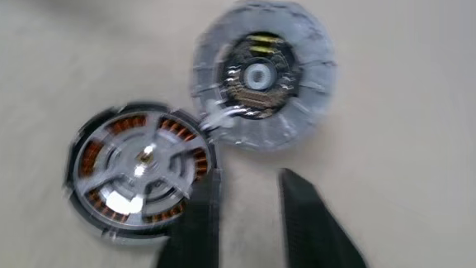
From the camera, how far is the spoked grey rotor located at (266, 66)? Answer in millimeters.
Approximately 163 mm

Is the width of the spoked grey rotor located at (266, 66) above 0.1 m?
No

